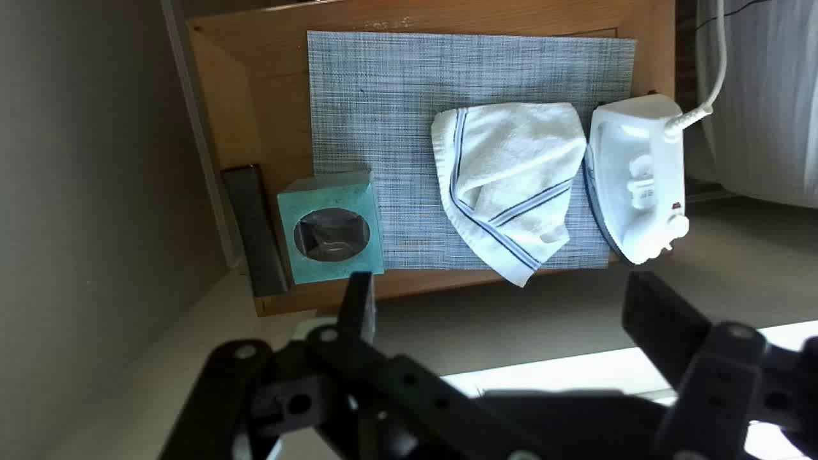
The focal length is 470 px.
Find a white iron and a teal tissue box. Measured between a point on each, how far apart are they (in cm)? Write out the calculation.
White iron: at (634, 155), depth ~ 62.0 cm
Teal tissue box: at (328, 203), depth ~ 55.1 cm
Gap in the image plane ~ 39.9 cm
Depth gap = 62.0 - 55.1 = 6.9 cm
Straight-line distance = sqrt(gap in the image plane**2 + depth gap**2) = sqrt(39.9**2 + 6.9**2) = 40.5 cm
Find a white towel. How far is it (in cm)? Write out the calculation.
Location: (509, 145)
Opposite edges: (504, 103), (526, 281)
Span in pixels = sqrt((526 - 504)**2 + (281 - 103)**2) = 179 px
Actual span ~ 26.3 cm
Depth = focal length * actual span / span in pixels = 470 * 26.3 / 179 = 69.1 cm
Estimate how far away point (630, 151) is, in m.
0.62
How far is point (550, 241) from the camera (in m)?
0.68
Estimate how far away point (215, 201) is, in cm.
119.4
